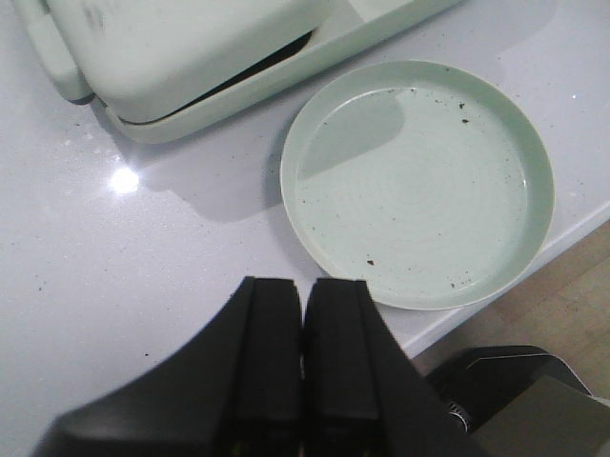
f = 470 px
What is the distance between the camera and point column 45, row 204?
33.0 centimeters

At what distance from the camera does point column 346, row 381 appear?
7.7 centimeters

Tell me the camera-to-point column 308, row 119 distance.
33.7 centimeters

